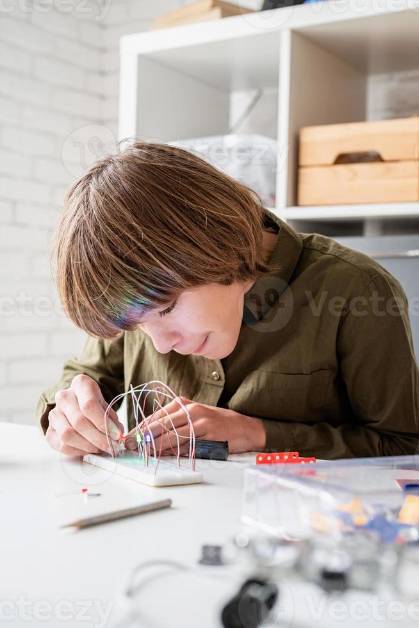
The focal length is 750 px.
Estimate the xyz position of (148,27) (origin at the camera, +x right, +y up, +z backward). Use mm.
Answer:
(-208, 975, -2555)

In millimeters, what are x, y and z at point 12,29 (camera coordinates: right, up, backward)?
(-639, 924, -2438)

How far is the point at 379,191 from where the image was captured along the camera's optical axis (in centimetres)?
169

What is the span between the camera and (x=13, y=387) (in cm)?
245

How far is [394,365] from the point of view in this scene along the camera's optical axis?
1.10 metres

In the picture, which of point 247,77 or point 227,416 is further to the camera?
point 247,77

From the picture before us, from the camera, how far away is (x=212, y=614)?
1.51 ft

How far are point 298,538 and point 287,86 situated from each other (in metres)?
1.45

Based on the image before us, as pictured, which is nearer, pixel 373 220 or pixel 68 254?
pixel 68 254

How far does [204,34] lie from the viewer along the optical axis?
1915 millimetres

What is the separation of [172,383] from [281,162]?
30.9 inches

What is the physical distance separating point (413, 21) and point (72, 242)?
3.69 feet

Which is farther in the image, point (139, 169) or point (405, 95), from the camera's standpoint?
point (405, 95)

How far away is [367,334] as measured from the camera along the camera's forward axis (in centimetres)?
111

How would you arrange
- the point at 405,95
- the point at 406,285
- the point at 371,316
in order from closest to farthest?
1. the point at 371,316
2. the point at 406,285
3. the point at 405,95

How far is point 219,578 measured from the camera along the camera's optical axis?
513mm

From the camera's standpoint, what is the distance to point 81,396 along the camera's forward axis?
101cm

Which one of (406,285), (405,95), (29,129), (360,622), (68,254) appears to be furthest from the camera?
(29,129)

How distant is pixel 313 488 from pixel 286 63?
4.68ft

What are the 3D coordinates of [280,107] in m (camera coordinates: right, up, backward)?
(0.17, 0.49, -1.78)

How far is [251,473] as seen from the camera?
607 millimetres

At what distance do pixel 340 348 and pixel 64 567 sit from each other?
2.21ft

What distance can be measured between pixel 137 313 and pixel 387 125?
3.26 ft
